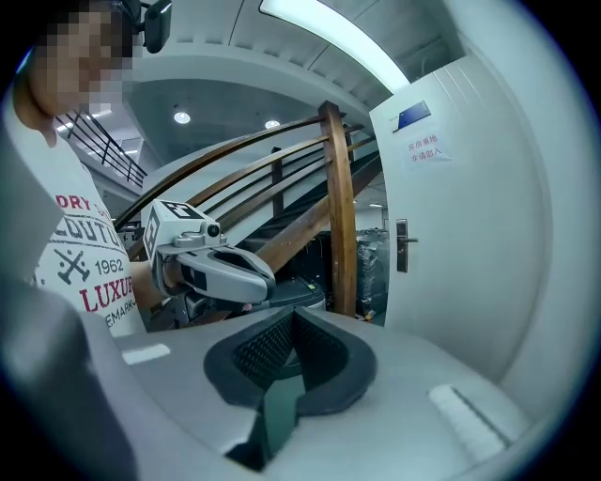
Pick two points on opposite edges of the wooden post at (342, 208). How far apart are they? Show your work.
Real span ~ 20.3 cm
Endpoints: (330, 210), (353, 208)
Apparent span = sqrt((353 - 330)**2 + (210 - 208)**2) = 23 px
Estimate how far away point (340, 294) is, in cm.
118.9
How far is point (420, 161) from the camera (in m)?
0.640
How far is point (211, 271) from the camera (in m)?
0.116
